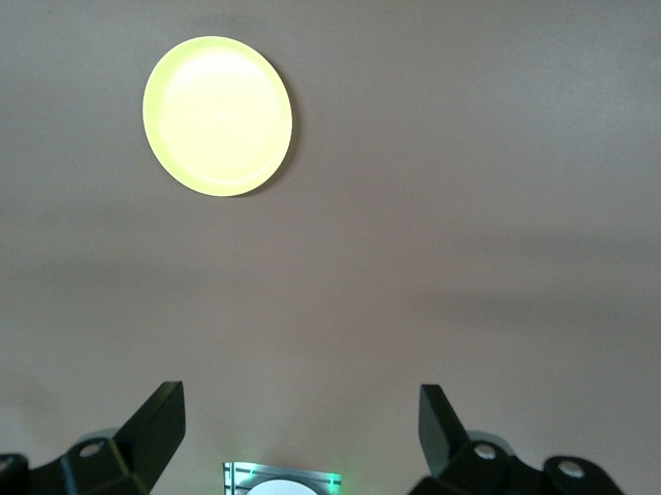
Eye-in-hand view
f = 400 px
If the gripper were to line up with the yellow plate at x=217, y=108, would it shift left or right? Left
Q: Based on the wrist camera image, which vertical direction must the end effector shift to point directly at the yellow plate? Up
